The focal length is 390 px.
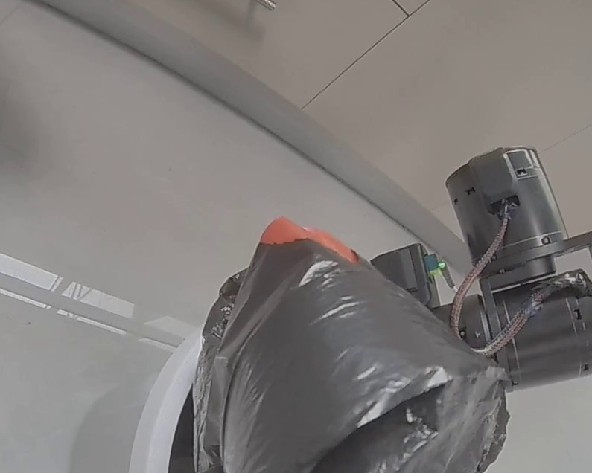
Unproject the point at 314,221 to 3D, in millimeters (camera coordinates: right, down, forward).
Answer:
(36, -29, 735)

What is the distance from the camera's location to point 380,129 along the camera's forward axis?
68.3 centimetres

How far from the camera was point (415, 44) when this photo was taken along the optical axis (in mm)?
539

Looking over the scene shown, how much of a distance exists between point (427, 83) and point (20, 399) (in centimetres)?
69.4

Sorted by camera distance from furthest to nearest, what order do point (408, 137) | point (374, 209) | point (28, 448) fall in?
point (374, 209) > point (408, 137) > point (28, 448)

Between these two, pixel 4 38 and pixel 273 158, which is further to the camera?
pixel 273 158

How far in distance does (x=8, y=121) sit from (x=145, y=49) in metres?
0.290

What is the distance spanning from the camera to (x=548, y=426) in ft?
2.483

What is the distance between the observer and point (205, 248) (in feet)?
1.735

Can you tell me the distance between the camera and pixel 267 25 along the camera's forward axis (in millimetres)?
524

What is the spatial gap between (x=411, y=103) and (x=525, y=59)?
0.636ft

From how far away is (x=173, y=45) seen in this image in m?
0.584

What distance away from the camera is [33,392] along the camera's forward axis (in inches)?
11.70

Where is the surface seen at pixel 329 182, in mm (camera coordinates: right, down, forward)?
(73, -116, 830)

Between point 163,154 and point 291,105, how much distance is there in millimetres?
241

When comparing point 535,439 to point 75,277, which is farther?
point 535,439

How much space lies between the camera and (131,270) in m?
0.434

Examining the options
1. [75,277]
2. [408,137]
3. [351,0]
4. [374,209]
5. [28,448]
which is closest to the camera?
[28,448]

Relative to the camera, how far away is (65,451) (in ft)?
0.960

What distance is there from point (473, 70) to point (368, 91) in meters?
0.168

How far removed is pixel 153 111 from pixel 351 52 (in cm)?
31.5

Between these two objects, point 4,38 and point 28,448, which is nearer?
point 28,448

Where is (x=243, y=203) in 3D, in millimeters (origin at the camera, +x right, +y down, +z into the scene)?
(-84, -55, 619)
